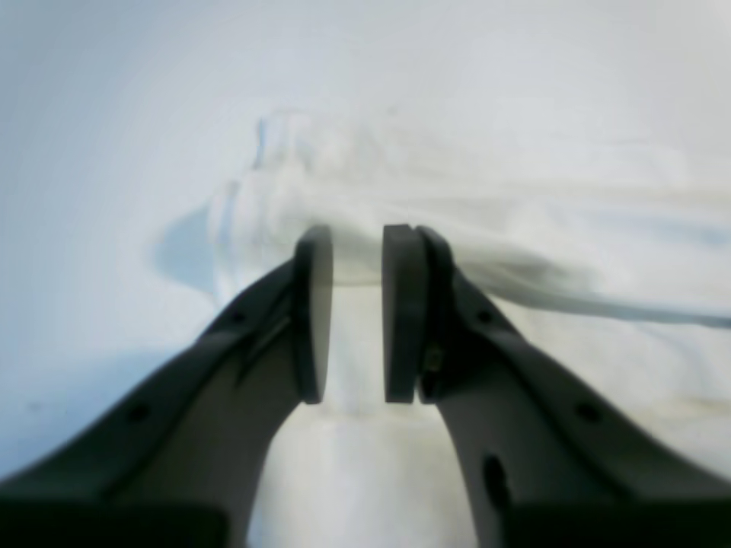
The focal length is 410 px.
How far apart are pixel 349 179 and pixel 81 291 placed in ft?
0.469

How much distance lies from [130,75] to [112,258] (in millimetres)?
140

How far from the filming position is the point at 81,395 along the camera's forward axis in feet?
0.569

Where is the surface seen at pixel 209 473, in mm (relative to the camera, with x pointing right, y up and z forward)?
(-25, -32, 66)

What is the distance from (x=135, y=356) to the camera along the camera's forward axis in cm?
18.1

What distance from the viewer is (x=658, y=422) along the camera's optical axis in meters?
0.172

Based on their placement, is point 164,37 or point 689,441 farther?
point 164,37

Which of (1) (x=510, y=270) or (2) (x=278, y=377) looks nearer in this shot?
(2) (x=278, y=377)

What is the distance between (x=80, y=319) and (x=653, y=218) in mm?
287

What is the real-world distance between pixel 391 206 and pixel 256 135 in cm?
9.5

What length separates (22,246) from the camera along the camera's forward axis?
0.208 meters

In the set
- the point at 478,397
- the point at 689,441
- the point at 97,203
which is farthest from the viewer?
the point at 97,203

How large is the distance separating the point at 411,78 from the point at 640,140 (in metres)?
0.141

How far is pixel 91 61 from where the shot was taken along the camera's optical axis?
0.276 meters

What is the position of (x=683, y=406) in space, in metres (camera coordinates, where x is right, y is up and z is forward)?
(0.137, -0.057, 0.176)

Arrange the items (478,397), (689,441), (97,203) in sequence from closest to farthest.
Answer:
(478,397)
(689,441)
(97,203)

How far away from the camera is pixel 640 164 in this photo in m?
0.232

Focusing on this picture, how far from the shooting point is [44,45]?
0.284 metres

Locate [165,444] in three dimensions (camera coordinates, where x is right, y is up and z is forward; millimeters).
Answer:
(-27, -24, 57)

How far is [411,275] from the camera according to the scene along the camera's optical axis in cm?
9.6

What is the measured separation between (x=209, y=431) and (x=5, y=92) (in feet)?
1.038

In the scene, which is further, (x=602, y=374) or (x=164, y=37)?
(x=164, y=37)

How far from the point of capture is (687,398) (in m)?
0.177
